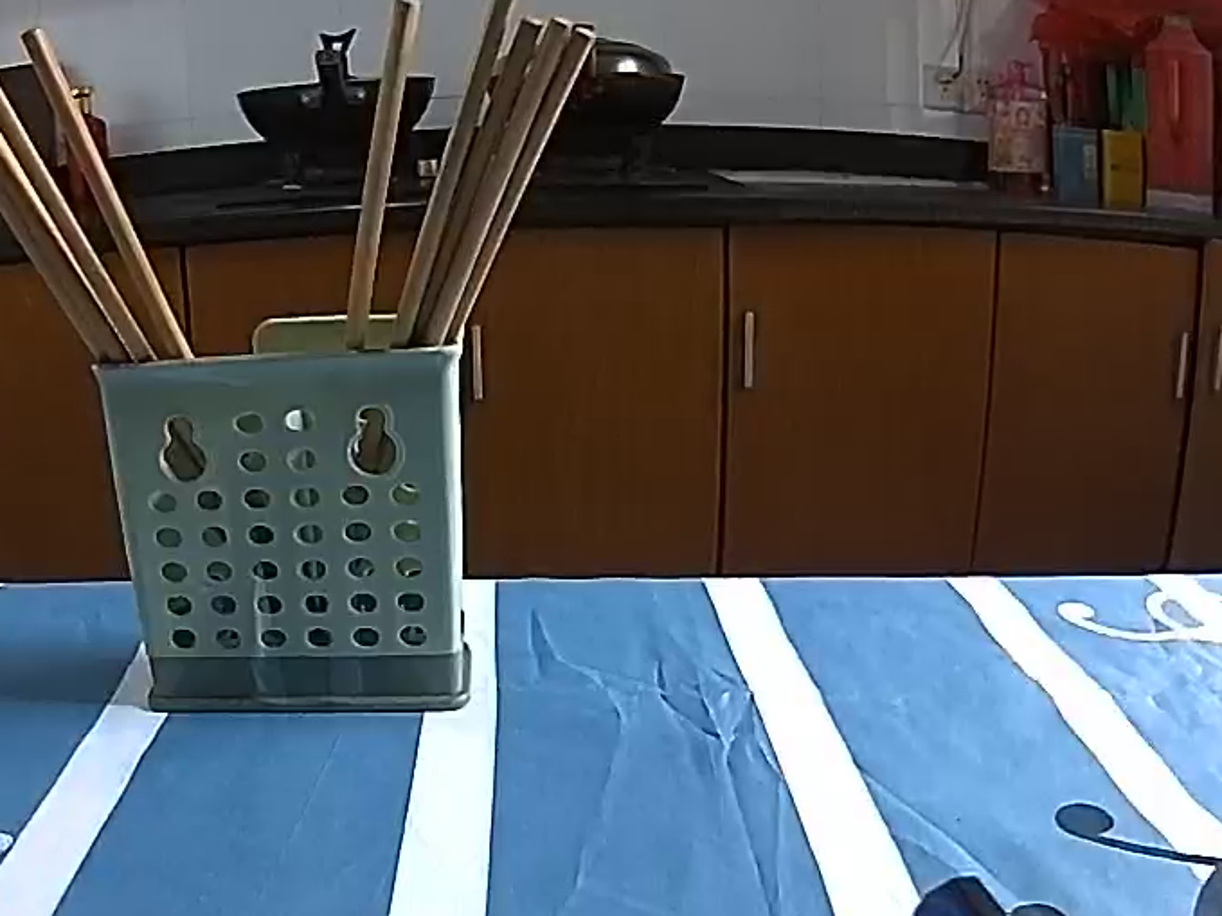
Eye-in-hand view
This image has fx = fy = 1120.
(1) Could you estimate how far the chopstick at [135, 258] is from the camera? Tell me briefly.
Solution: The estimated depth of the chopstick at [135, 258] from the camera is 351 mm.
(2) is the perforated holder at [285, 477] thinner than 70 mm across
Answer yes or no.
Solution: No
